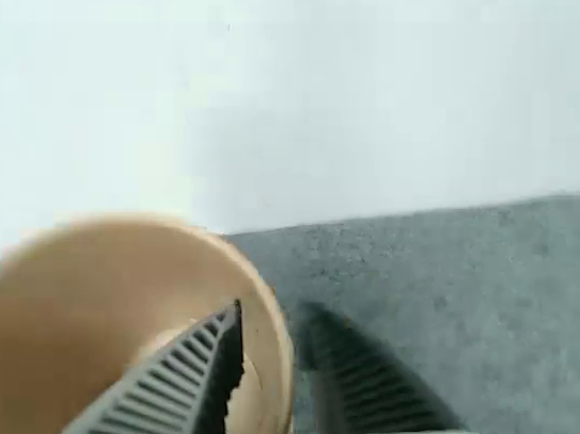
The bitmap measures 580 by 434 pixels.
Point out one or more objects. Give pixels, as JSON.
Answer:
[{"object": "cup", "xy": [91, 312]}]

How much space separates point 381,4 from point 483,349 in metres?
0.212

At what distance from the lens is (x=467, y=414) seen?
0.286 metres

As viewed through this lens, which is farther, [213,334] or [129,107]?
[129,107]

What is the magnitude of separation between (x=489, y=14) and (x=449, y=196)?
0.141m

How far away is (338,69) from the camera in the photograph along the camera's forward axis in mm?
296

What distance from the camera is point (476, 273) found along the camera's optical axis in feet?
1.082

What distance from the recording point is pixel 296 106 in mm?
317

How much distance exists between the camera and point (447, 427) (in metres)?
0.081

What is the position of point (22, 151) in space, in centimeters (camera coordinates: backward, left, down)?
(-31.7, 17.5, -4.3)

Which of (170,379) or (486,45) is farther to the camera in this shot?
(486,45)

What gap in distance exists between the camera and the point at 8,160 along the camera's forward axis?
0.319m

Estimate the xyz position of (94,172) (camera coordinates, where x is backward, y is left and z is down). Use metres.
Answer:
(-0.336, 0.135, -0.031)

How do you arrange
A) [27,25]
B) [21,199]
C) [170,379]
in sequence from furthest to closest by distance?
[21,199]
[27,25]
[170,379]

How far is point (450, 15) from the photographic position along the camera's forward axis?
27.2cm

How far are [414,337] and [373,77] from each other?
0.164 metres

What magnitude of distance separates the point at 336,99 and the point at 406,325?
0.152m

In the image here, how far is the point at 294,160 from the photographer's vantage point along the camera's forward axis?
1.152ft
